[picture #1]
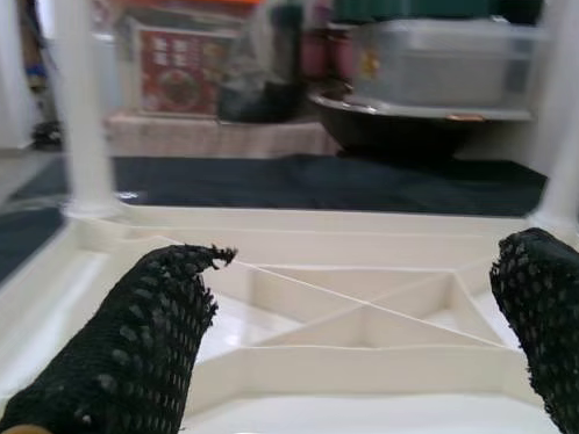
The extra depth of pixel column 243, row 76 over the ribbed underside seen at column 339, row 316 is 82.3 cm.
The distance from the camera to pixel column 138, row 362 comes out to 6.8 cm.
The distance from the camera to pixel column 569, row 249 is 8.6 cm.
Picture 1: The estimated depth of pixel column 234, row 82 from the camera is 113.7 cm.
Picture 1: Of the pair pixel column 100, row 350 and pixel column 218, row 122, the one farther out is pixel column 218, row 122.
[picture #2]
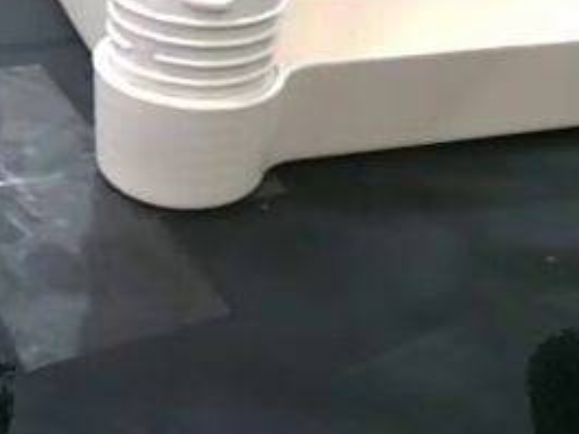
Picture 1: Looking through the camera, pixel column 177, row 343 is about 8.1 cm away.
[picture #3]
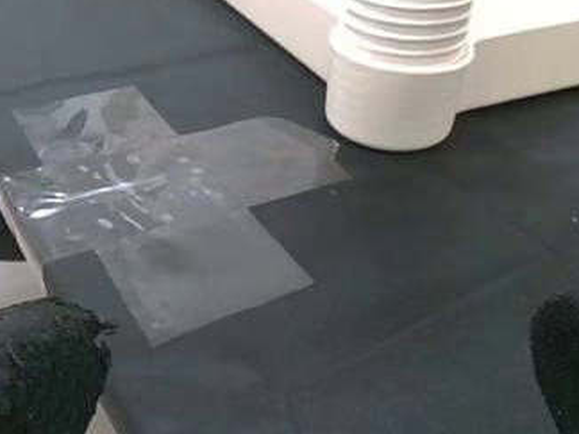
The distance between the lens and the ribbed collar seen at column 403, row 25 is 26.5 cm.
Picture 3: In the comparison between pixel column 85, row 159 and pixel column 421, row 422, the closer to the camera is pixel column 421, row 422.
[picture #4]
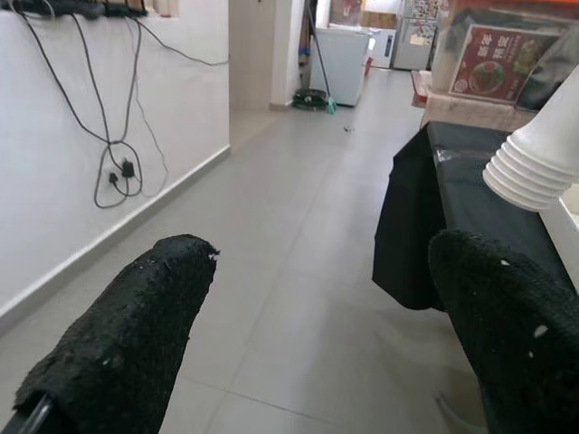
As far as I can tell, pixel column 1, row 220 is 106.6 cm from the camera.
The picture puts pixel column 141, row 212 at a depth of 167.2 cm.
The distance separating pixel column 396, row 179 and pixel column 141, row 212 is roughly 123.7 cm.
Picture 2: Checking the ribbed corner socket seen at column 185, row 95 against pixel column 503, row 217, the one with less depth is the ribbed corner socket seen at column 185, row 95.
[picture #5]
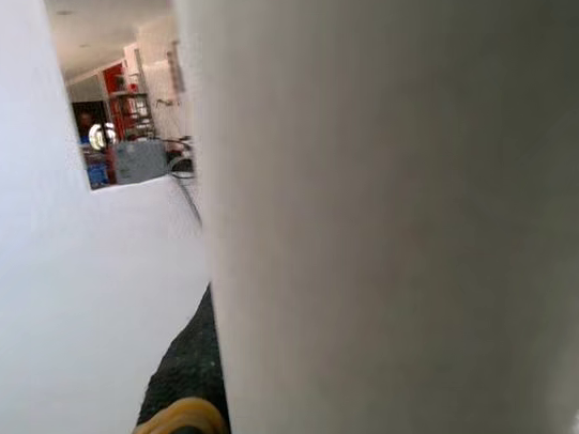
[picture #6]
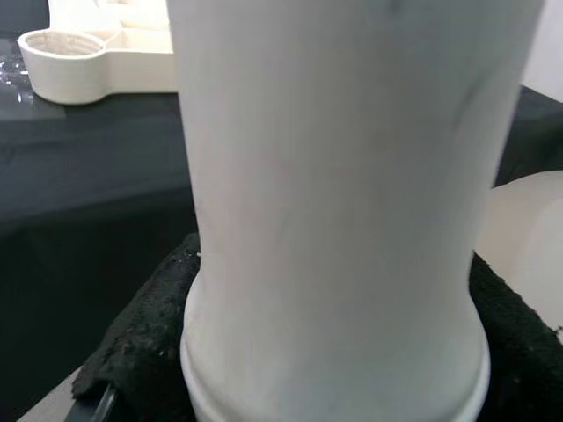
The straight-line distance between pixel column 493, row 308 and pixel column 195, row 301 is 5.3 cm.
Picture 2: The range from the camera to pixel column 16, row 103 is 30.5 cm.
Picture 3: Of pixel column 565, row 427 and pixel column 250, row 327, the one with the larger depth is pixel column 250, row 327.
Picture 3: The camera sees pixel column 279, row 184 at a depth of 27.1 cm.
